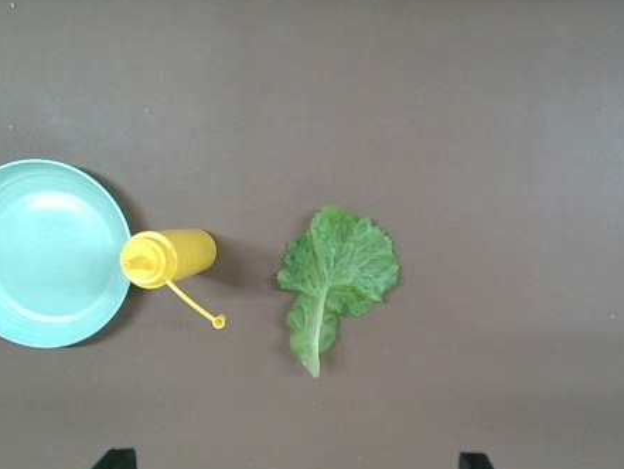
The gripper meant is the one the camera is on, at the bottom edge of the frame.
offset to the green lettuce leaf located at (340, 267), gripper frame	Right 16 millimeters; up 11 millimeters; forward 412 millimeters.
